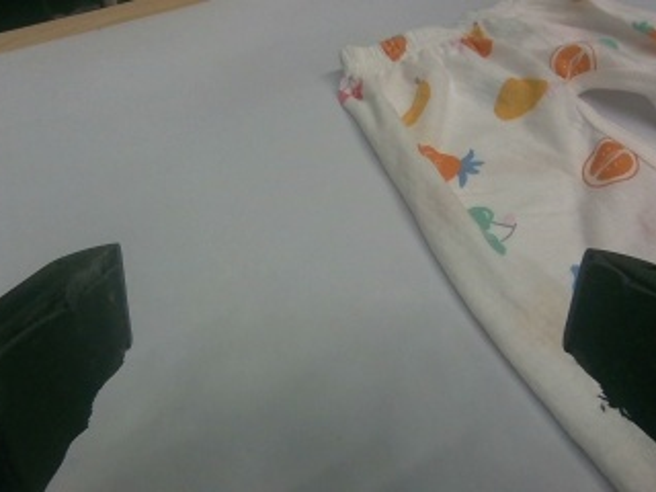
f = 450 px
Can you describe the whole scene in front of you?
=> A white garment with a colourful fruit print lies on a plain, pale grey surface, on the right side of the view. Two dark gripper fingers, worn at the edges, show at the left and right. A strip of light wood-coloured edging runs across the top left corner.
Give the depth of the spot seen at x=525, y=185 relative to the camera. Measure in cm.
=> 21.8cm
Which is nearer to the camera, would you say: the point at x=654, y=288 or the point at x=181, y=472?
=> The point at x=654, y=288
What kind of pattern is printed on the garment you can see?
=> Colourful fruit shapes
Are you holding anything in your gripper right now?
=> No, the gripper is open and nothing is held between its fingers.
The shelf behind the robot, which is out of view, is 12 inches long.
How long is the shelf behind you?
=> The shelf behind me is 12 inches long.
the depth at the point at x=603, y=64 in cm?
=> 27.6cm
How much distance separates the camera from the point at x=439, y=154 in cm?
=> 23.3cm
